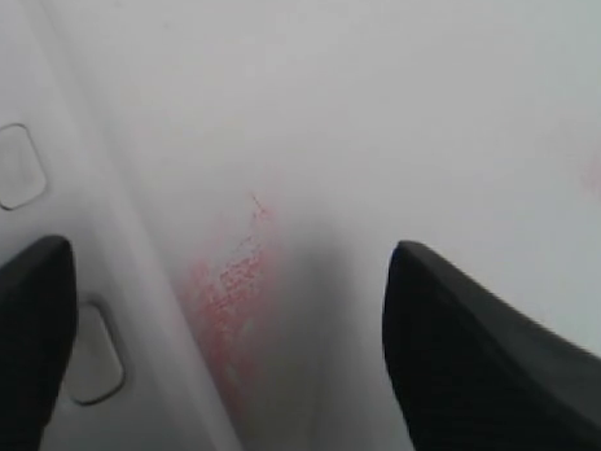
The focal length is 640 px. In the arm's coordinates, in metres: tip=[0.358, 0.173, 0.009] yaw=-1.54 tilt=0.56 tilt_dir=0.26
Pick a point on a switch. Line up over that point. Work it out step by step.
Switch: pixel (92, 351)
Going straight down, the gripper lands at: (245, 311)
Offset right in the image ≈ -0.027 m
Offset up in the image ≈ -0.006 m
Image right, in the arm's axes = (cos(yaw), sin(yaw)) = (cos(-1.54), sin(-1.54)) = (0.031, -1.000)
Image up, in the arm's axes = (-sin(yaw), cos(yaw)) = (1.000, 0.031)
Move = offset right * image right + offset up * image up = -0.027 * (0.031, -1.000) + (-0.006) * (1.000, 0.031) = (-0.007, 0.027) m
Goal = tip + move = (0.358, 0.173) + (-0.007, 0.027) = (0.351, 0.200) m
Distance to move = sqrt((-0.007)^2 + 0.027^2) = 0.028 m
Lined up before the move (within 0.02 m)? 0.028 >= 0.02, so no
